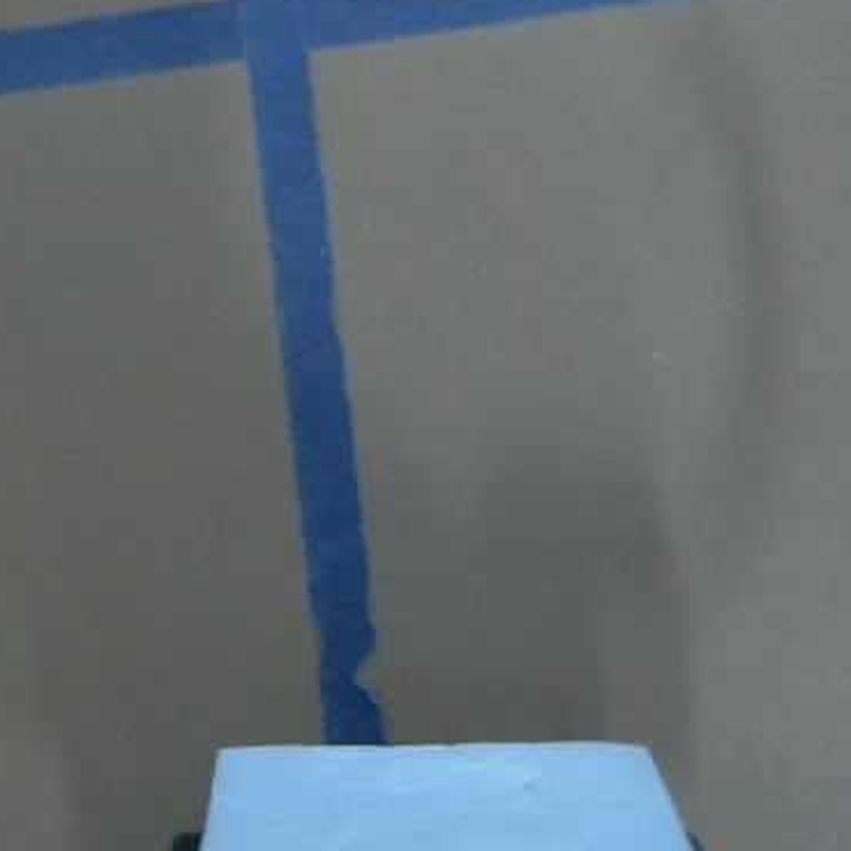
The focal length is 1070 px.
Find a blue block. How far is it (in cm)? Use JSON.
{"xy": [467, 794], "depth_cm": 13.5}
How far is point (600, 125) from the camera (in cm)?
16.5
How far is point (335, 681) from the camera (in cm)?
17.1
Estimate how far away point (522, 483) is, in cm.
16.7
